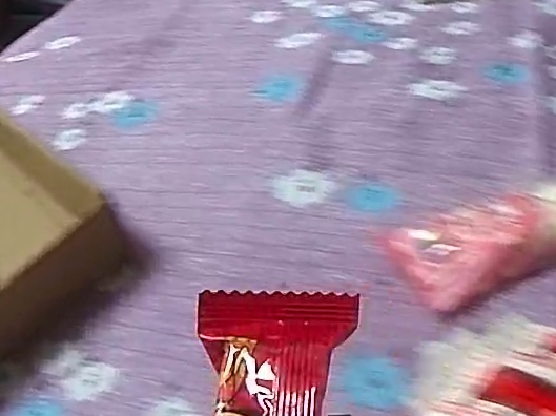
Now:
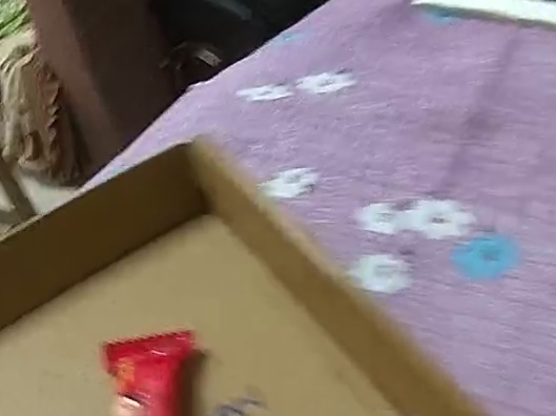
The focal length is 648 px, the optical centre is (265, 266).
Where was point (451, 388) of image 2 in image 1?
[57, 159]
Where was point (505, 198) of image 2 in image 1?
[158, 81]
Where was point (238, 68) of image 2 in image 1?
[11, 47]
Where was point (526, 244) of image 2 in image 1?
[163, 103]
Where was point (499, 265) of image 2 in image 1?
[142, 118]
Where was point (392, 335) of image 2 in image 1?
[33, 144]
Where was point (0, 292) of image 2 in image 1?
out of view
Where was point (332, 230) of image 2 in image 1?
[45, 123]
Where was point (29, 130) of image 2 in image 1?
out of view
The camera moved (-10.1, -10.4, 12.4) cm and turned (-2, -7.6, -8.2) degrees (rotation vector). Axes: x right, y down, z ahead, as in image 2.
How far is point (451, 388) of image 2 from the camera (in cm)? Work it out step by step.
Match in image 1: (57, 159)
Lens distortion: too large to triangulate
Depth by eye ≈ 17.1 cm
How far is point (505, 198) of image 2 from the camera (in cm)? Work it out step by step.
Match in image 1: (158, 81)
Lens distortion: too large to triangulate
Depth by eye ≈ 26.5 cm
